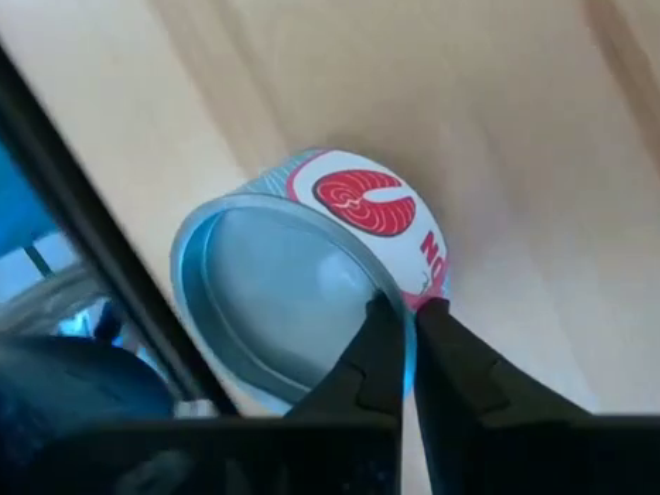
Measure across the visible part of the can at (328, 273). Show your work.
True size ~ 7.2 cm
Edge pixels: (174, 290), (448, 260)
Size in the image = sqrt((448 - 174)**2 + (290 - 260)**2) = 276 px
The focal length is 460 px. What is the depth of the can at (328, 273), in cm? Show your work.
Distance from the camera = focal length * true size / size in the image = 460 * 7.2 / 276 = 12.0 cm
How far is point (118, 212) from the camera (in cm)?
17.2
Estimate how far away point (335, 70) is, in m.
0.114
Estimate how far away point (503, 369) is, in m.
0.068
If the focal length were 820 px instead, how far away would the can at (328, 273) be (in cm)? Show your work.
Distance from the camera = focal length * true size / size in the image = 820 * 7.2 / 276 = 21.4 cm
